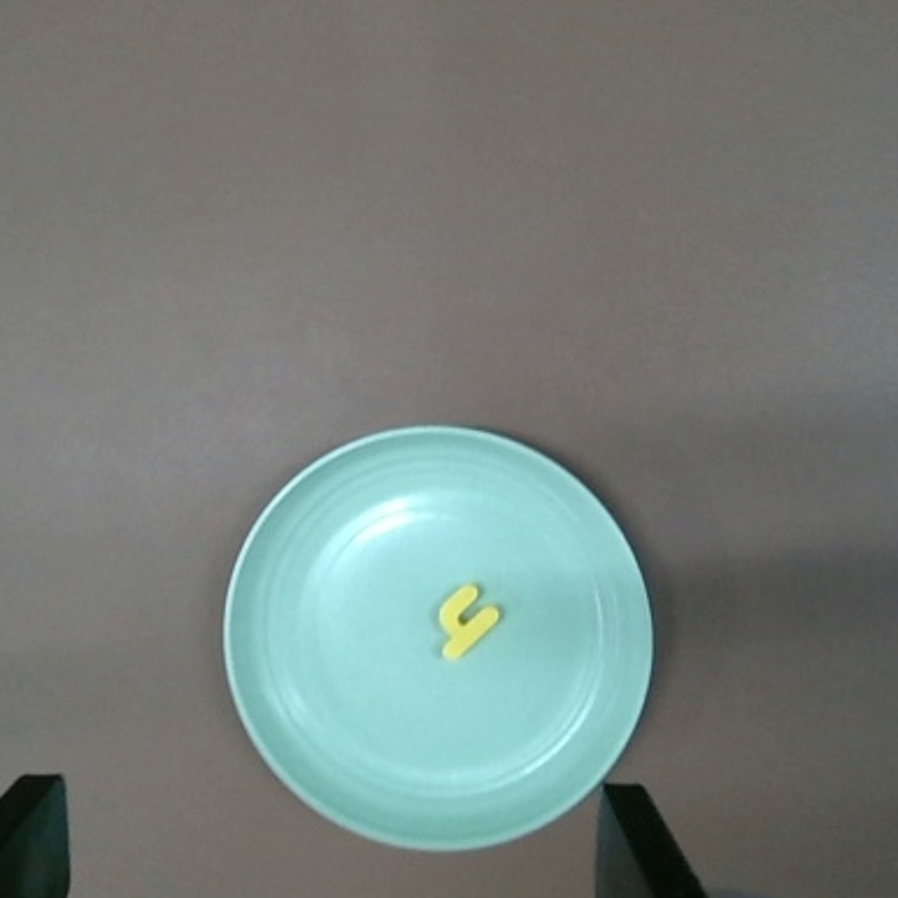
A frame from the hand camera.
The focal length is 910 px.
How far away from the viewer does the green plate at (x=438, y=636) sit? Around 43.6 cm.
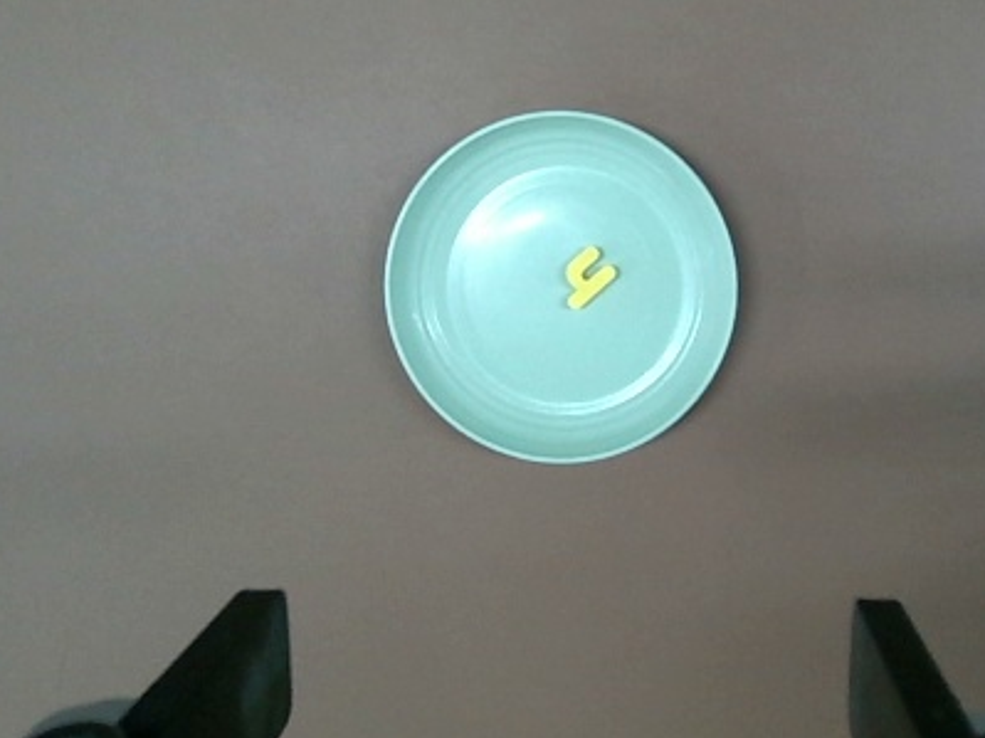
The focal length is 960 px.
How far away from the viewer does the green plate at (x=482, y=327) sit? Around 56.1 cm.
